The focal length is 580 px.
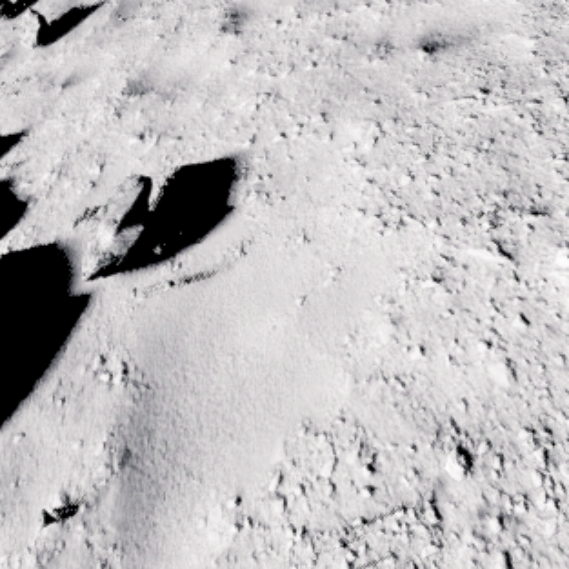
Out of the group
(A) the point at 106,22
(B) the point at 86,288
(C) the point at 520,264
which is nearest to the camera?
(C) the point at 520,264

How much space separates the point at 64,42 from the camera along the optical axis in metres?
7.02

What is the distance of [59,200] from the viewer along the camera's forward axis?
4580 millimetres

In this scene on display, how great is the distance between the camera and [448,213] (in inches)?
105

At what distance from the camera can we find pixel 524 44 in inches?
121

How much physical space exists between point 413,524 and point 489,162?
1637 mm

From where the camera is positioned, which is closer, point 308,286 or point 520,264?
point 520,264

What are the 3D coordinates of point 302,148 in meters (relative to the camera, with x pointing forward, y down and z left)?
(3.50, -0.86, -0.12)

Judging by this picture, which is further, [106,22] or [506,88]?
[106,22]

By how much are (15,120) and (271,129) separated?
3662 millimetres

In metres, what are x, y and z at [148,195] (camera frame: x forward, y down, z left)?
(3.62, -0.57, 0.82)

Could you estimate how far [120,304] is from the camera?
344 centimetres

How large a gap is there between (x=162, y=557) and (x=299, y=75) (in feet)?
9.92

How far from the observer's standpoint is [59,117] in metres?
5.65

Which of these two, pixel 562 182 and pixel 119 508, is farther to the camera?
pixel 119 508

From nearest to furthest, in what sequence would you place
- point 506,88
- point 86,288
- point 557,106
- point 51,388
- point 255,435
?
point 255,435 < point 557,106 < point 506,88 < point 51,388 < point 86,288

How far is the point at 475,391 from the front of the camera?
2.15 meters

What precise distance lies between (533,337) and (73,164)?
3967mm

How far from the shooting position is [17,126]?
6.02 meters

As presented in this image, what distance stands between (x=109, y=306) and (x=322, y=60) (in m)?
2.19

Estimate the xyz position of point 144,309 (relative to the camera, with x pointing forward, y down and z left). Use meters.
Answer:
(3.31, 0.11, 0.74)

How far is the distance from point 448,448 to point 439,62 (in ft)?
7.69

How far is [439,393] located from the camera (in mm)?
2219
